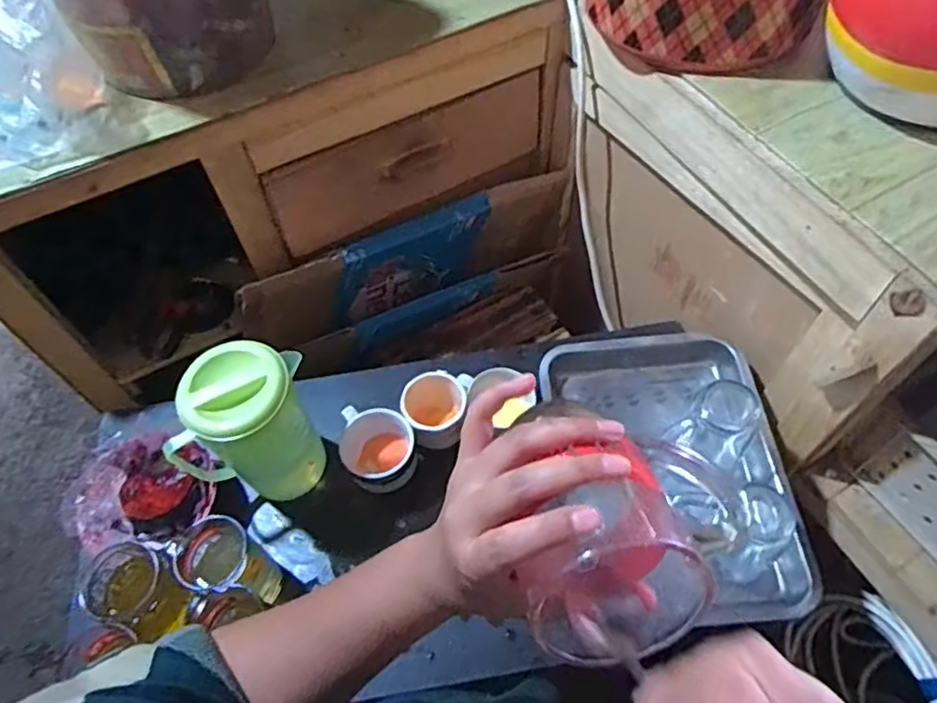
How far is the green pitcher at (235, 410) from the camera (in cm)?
73.3
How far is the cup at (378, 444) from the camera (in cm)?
79.2
